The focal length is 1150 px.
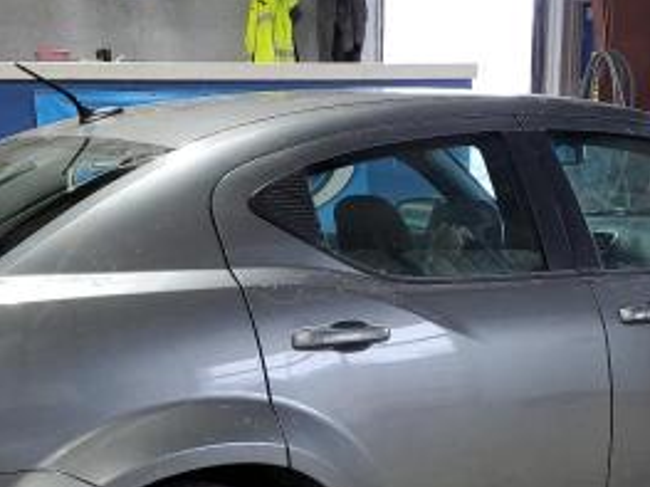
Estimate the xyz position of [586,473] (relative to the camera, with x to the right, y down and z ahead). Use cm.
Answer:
(61, 54, 265)

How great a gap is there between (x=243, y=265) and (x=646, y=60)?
8.91 metres

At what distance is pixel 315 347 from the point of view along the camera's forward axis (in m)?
2.24

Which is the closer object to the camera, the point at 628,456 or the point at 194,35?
the point at 628,456

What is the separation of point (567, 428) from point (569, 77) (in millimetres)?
9928

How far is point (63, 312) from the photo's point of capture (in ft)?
6.61

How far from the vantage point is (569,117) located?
287cm

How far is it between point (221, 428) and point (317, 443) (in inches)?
8.5

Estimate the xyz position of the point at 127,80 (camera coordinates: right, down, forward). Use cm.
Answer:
(-123, -100, 724)

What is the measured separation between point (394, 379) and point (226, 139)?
0.60m

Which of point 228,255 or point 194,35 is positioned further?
point 194,35

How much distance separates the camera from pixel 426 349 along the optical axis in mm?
2381

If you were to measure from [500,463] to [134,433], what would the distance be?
88 centimetres

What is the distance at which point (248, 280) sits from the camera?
2.23 m

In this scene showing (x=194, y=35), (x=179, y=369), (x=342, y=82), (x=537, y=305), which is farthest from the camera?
(x=194, y=35)

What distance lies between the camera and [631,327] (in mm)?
2699

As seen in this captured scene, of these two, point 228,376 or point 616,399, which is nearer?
point 228,376

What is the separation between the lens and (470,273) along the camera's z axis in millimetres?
2552

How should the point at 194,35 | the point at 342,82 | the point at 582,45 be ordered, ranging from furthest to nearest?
the point at 582,45, the point at 194,35, the point at 342,82

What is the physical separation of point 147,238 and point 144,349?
23 cm

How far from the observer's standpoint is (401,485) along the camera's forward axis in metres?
2.36

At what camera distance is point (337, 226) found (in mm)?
2429

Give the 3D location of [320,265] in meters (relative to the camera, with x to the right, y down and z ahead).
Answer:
(-0.01, 0.05, 2.34)
